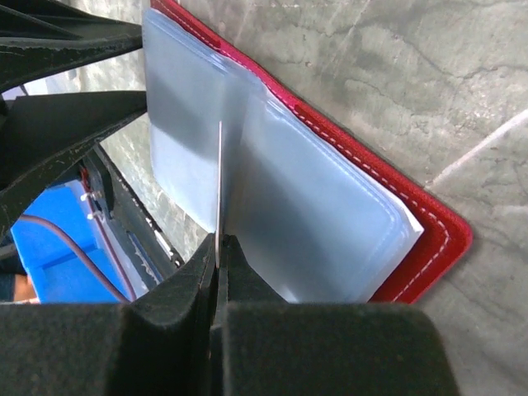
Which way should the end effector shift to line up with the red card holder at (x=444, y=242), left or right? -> right
